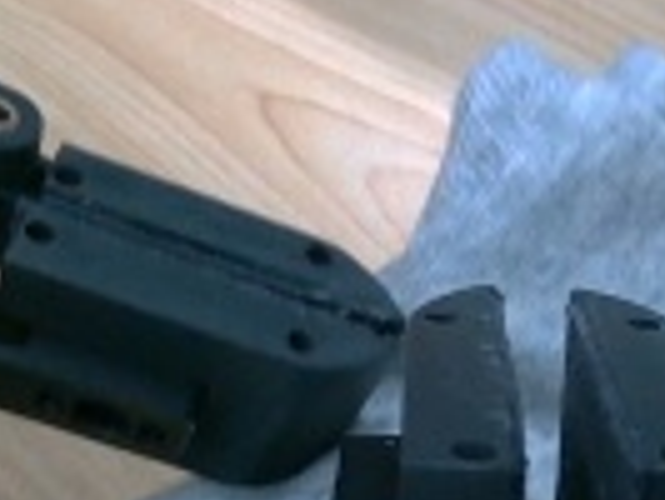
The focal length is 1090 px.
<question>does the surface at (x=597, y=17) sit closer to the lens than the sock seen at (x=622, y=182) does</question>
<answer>nope</answer>
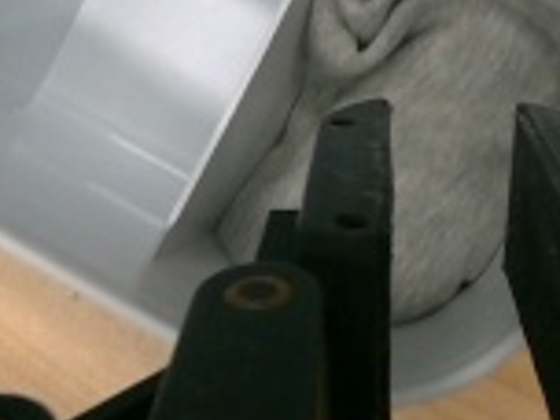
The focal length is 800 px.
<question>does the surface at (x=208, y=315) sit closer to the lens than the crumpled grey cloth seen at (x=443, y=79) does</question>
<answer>yep</answer>
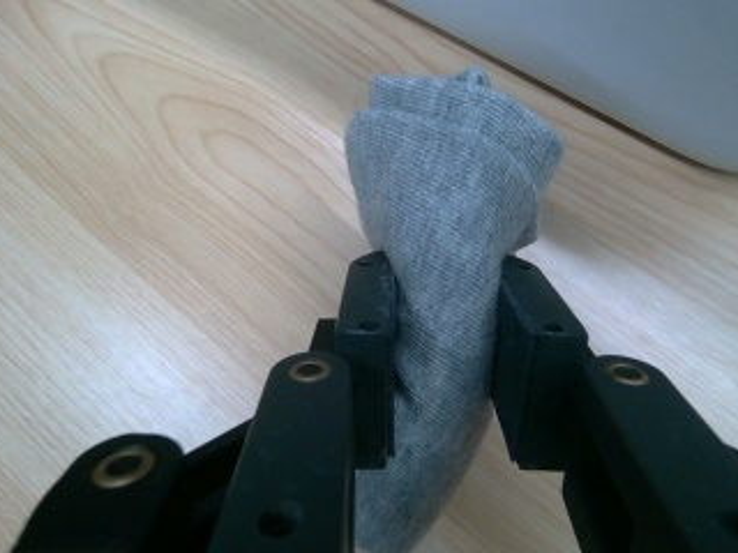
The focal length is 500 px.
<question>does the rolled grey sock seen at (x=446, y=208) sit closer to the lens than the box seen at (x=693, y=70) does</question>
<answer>yep</answer>
